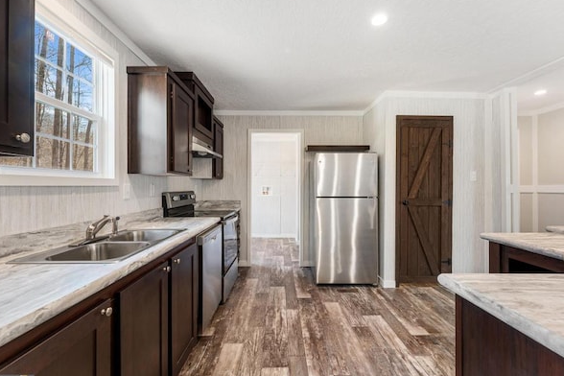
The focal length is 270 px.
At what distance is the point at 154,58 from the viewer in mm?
2601

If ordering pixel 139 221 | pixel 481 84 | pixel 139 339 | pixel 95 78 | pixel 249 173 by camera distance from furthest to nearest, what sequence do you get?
pixel 249 173 > pixel 481 84 > pixel 139 221 > pixel 95 78 > pixel 139 339

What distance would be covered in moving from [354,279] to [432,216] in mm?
1262

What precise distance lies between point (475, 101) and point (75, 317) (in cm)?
437

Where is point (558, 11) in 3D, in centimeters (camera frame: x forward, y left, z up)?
(190, -189, 120)

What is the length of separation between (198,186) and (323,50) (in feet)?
8.58

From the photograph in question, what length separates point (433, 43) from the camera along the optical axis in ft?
7.55

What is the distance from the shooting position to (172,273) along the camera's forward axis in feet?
5.14

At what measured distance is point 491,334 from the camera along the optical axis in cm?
83

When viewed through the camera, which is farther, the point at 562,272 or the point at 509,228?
the point at 509,228

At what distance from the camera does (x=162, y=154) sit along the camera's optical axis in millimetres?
2150

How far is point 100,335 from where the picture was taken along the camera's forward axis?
948 millimetres

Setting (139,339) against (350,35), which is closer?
(139,339)

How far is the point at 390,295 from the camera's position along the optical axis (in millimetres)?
3140

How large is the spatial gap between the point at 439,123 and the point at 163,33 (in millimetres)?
3224

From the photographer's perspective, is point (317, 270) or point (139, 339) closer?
point (139, 339)

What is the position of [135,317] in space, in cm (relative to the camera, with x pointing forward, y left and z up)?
(118, 63, -56)

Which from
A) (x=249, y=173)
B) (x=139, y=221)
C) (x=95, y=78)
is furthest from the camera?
(x=249, y=173)

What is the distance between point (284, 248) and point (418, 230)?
2.76m

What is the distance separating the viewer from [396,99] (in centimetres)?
345

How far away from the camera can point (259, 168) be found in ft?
22.0

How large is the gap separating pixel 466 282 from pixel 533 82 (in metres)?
3.69

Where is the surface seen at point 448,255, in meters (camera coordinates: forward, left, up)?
(3.47, -2.10, -0.86)
